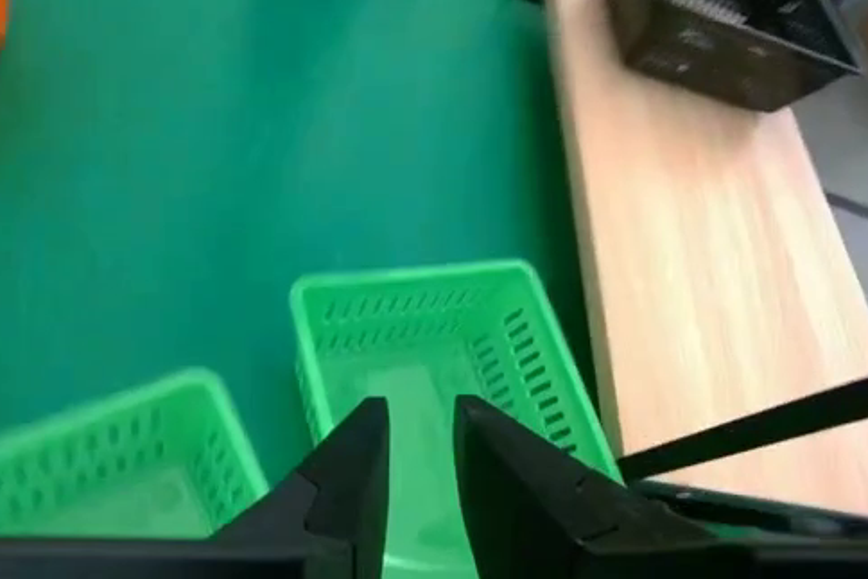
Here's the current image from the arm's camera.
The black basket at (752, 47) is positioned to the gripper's right.
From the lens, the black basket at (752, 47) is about fourteen inches away.
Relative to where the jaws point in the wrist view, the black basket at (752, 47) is three inches up.
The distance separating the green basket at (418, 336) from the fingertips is seven inches.
